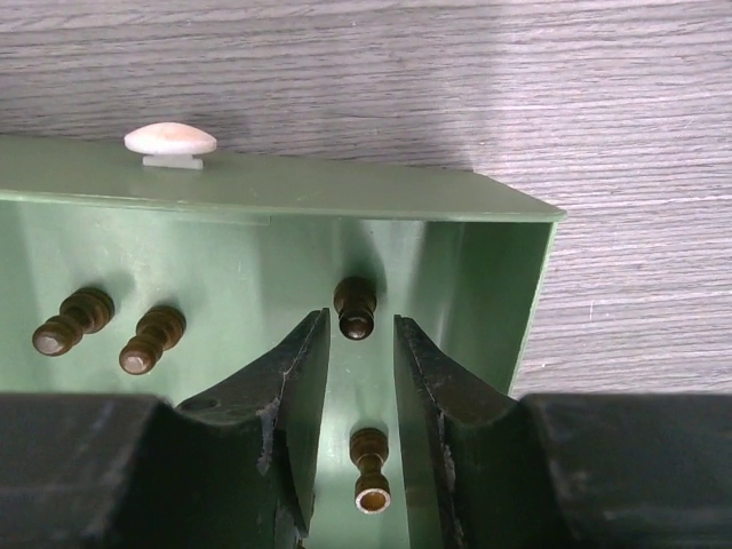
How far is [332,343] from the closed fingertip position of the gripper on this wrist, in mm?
29

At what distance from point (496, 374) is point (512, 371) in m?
0.011

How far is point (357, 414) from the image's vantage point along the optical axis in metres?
0.188

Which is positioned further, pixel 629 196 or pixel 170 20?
pixel 629 196

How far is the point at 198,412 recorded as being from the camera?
70 millimetres

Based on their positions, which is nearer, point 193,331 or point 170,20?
point 170,20

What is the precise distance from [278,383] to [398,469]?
0.439ft

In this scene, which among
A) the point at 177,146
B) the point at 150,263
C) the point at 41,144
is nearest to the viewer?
the point at 177,146

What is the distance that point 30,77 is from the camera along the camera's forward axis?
13.6 cm

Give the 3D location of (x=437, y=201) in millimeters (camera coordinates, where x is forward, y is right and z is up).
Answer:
(100, 15, 16)

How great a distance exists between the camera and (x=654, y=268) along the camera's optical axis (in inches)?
6.79

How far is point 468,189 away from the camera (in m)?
0.117

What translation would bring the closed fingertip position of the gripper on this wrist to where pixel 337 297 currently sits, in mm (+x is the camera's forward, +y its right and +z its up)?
(12, -8, 9)

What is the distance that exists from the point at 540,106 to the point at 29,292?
0.191 m

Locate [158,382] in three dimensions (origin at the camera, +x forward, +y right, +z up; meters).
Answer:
(0.176, -0.083, -0.043)

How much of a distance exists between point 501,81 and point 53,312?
0.178 m

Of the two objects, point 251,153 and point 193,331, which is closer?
point 251,153

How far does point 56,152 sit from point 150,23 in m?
0.048

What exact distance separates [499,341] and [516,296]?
0.054 ft

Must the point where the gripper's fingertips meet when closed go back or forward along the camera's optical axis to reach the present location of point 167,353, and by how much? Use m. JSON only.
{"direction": "forward", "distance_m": 0.023}

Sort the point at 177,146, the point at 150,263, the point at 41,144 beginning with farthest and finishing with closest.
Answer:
the point at 150,263 → the point at 41,144 → the point at 177,146

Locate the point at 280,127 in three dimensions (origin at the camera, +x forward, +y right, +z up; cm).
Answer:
(14.6, -2.8, 4.8)

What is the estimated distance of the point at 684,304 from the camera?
0.179 meters

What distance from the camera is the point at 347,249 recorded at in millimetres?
161

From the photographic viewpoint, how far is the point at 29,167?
101mm

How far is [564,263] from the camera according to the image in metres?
0.170

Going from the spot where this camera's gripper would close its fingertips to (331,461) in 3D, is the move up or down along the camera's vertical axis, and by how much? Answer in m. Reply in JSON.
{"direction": "down", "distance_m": 0.064}
